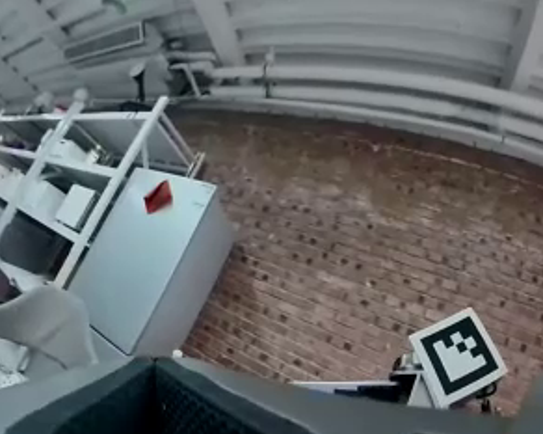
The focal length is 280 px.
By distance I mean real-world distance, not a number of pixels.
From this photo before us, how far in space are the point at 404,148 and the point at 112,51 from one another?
98.50 inches

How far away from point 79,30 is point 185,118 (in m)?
1.62

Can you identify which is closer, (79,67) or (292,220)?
(292,220)

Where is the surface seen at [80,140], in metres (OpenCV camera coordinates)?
(-1.624, -0.713, 2.033)

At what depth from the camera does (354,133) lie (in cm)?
207.0

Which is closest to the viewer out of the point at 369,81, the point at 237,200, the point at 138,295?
the point at 138,295

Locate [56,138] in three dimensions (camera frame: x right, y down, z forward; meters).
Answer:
(-1.601, -0.645, 1.686)

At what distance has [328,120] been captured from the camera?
7.078 ft

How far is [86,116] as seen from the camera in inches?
67.83

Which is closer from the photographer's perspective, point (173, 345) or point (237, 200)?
point (173, 345)

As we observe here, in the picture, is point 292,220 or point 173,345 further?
point 292,220

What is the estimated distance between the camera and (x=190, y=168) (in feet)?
6.68

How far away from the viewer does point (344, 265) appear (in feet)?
5.51

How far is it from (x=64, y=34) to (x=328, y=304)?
11.866 feet

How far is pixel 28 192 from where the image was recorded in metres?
1.48

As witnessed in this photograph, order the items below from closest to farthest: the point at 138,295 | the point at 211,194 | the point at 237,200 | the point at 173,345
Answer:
the point at 138,295, the point at 211,194, the point at 173,345, the point at 237,200

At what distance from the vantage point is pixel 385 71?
65.11 inches

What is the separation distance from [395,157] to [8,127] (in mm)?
4068

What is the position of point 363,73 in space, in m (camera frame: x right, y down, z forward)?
(0.590, -0.829, 1.679)

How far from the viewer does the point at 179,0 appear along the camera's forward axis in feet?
6.04

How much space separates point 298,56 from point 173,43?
1.08 meters

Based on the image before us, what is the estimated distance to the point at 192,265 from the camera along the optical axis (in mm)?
1294

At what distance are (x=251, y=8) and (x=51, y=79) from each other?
334.7cm
